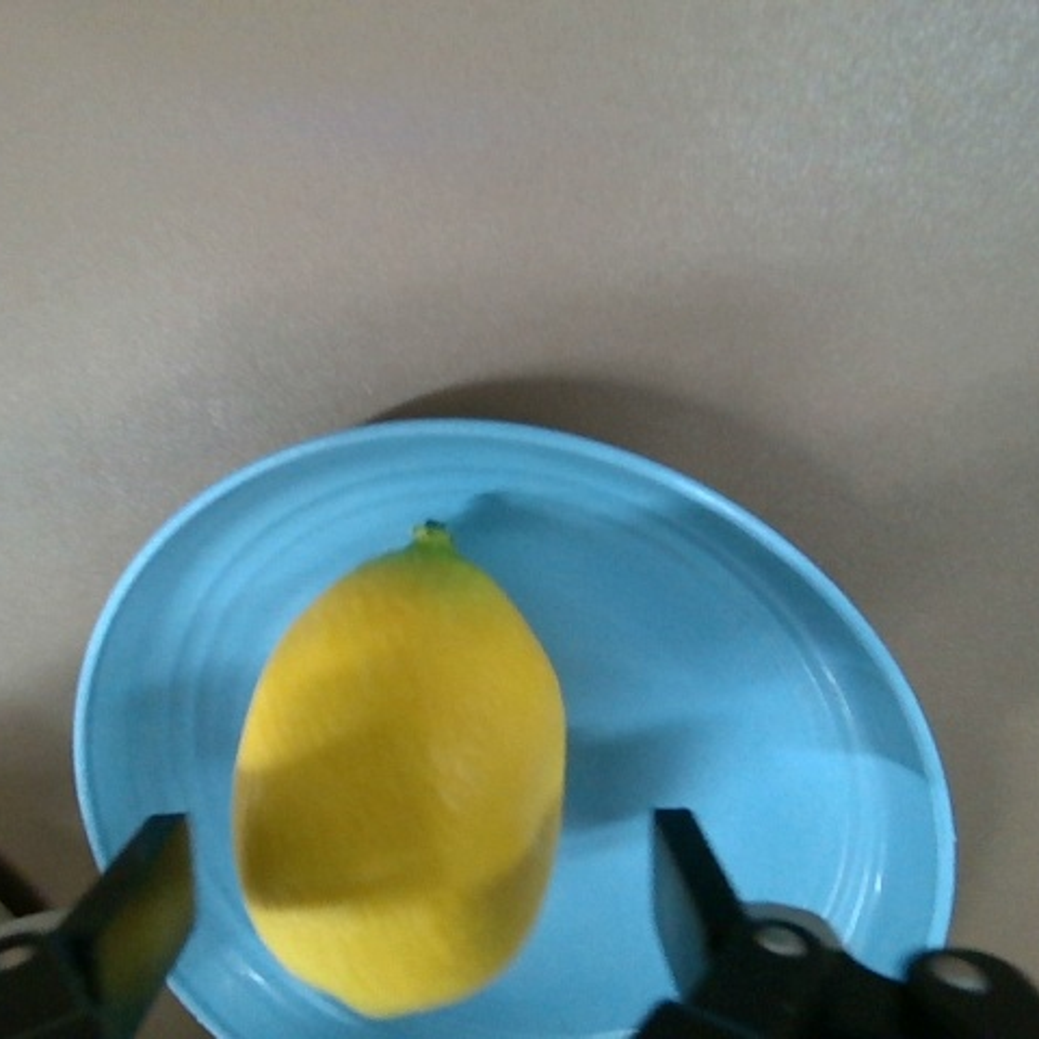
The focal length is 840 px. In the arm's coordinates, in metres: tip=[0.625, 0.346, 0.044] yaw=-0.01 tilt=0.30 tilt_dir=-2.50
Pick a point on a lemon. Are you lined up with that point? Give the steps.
Lemon: at (399, 780)
Spot straight below the gripper: (424, 827)
Gap right in the image ≈ 0.001 m
Gap up in the image ≈ 0.022 m
Image right, in the arm's axes = (cos(yaw), sin(yaw)) = (cos(-0.01), sin(-0.01)) = (1.000, -0.010)
Image up, in the arm's axes = (-sin(yaw), cos(yaw)) = (0.010, 1.000)
Move = gap right * image right + gap up * image up = 0.001 * (1.000, -0.010) + 0.022 * (0.010, 1.000) = (0.001, 0.022) m
Target = tip + move = (0.625, 0.346) + (0.001, 0.022) = (0.626, 0.368) m
Distance to move = sqrt(0.001^2 + 0.022^2) = 0.022 m
Lined up (within 0.02 m)? 0.022 >= 0.02, so no
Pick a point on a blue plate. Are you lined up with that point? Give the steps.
Blue plate: at (737, 693)
Spot straight below the gripper: (424, 827)
Gap right in the image ≈ 0.059 m
Gap up in the image ≈ 0.020 m
Image right, in the arm's axes = (cos(yaw), sin(yaw)) = (cos(-0.01), sin(-0.01)) = (1.000, -0.010)
Image up, in the arm's axes = (-sin(yaw), cos(yaw)) = (0.010, 1.000)
Move = gap right * image right + gap up * image up = 0.059 * (1.000, -0.010) + 0.020 * (0.010, 1.000) = (0.059, 0.019) m
Target = tip + move = (0.625, 0.346) + (0.059, 0.019) = (0.684, 0.365) m
Distance to move = sqrt(0.059^2 + 0.019^2) = 0.062 m
Lined up (within 0.02 m)? 0.062 >= 0.02, so no
